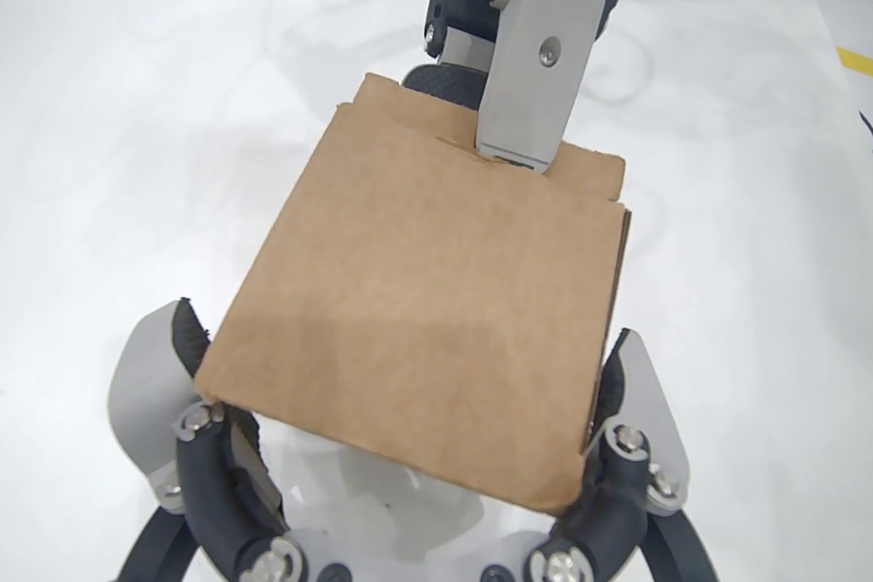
Query: Determine whether the brown carton seen at [423, 303] is narrower than 5 inches. Write 1 for yes and 0 for no.
Result: 1
Query: So how far away from us is the brown carton seen at [423, 303] in this picture? Tell me briefly.
Result: About 3.4 inches from the camera.
